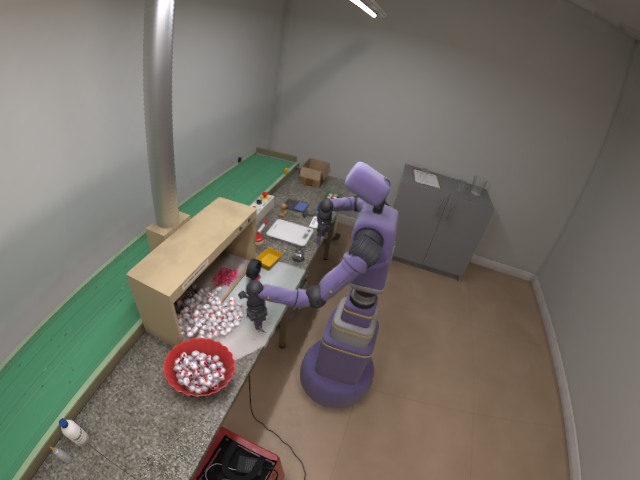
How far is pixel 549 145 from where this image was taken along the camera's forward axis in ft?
7.361

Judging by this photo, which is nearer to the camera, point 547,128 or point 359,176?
point 359,176

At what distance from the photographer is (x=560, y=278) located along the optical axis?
241.5 centimetres

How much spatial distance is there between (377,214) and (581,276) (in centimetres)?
222.3

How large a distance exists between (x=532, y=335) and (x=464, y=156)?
5.578ft

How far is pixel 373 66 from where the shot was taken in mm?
2408

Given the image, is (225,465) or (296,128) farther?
(296,128)

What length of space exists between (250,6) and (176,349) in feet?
7.142

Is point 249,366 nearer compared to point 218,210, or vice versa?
point 249,366

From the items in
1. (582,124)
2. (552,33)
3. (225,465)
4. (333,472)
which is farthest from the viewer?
(582,124)

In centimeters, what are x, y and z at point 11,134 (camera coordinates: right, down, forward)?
(-106.1, -36.3, 70.6)

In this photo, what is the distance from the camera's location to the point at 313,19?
2.310 m

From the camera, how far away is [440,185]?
98.92 inches

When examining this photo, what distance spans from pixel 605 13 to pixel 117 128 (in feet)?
11.066

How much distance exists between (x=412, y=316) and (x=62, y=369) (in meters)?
2.259

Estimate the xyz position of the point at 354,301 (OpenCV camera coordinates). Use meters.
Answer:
(0.151, 0.269, 1.392)

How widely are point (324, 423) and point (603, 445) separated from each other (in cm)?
180.2

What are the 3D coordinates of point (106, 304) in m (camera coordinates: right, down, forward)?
(-0.860, 0.260, 1.087)

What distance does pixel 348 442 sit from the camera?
1.530 meters

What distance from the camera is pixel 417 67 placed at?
2303 millimetres

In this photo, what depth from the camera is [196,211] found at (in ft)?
5.599

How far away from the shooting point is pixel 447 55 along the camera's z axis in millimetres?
2169

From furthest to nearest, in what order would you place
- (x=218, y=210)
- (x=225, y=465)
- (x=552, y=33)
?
(x=552, y=33), (x=218, y=210), (x=225, y=465)
